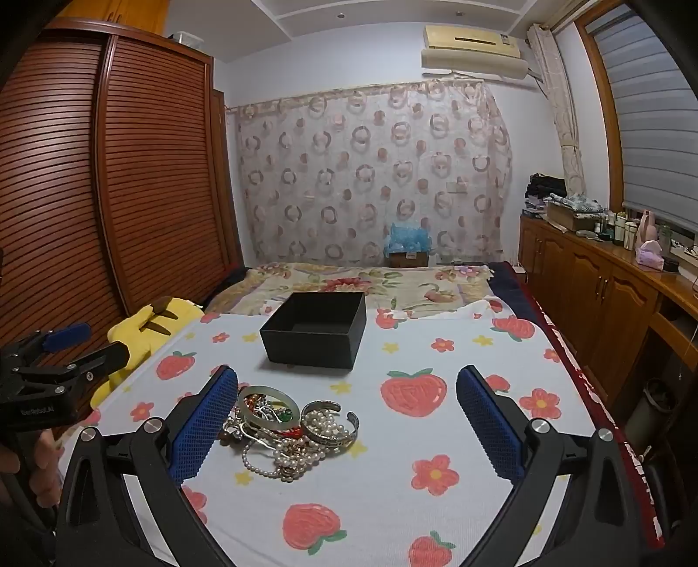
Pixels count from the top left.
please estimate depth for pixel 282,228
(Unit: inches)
Approx. 91 inches
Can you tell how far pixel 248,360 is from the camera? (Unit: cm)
Approx. 39 centimetres
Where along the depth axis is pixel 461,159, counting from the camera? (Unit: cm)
Approx. 179 centimetres
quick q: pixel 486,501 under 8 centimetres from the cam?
No
